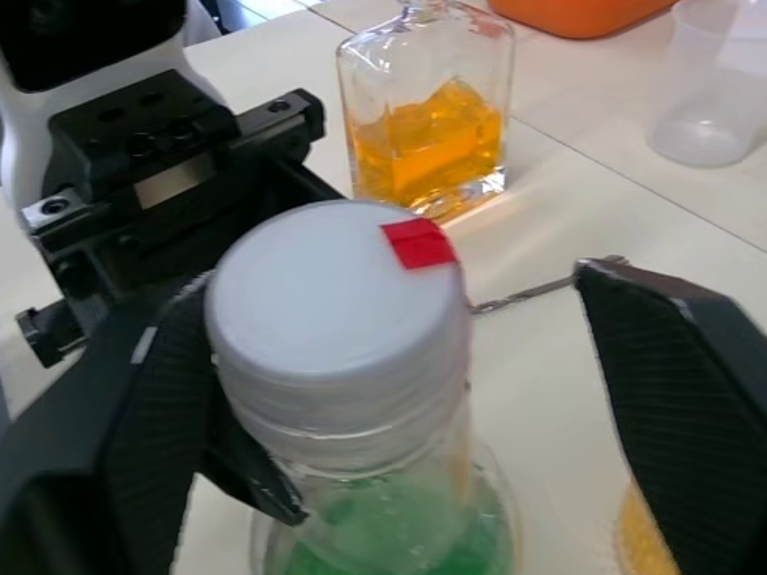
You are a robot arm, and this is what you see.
Would the white cap make it through a 2 cm-wide passage?
A: No B: Yes
A
Can you tell whether the liquid at pixel (427, 158) is broader than 6.3 cm?
A: No B: Yes
B
Give me the range from the camera to the white cap.
A: 4.9 cm B: 7.5 cm C: 17.7 cm D: 11.5 cm
B
